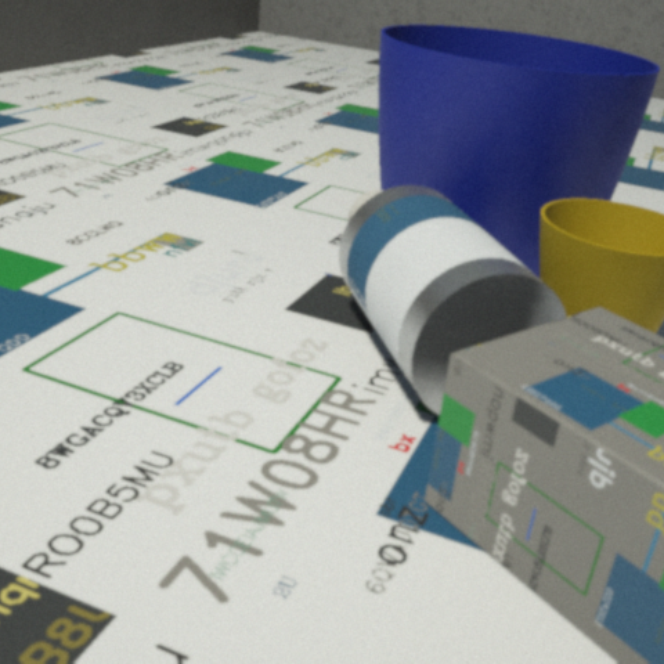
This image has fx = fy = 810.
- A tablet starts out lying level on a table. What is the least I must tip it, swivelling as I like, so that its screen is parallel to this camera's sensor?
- 63 degrees.
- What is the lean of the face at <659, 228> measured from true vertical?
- 9 degrees.
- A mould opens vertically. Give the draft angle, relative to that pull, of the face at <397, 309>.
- 14 degrees.
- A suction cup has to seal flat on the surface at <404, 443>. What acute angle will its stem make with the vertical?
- 0 degrees.
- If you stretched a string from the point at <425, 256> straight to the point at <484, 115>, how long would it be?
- 12.9 centimetres.
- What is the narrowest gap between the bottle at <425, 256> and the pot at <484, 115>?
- 2.3 centimetres.
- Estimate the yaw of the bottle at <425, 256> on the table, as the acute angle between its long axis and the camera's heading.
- 17 degrees.
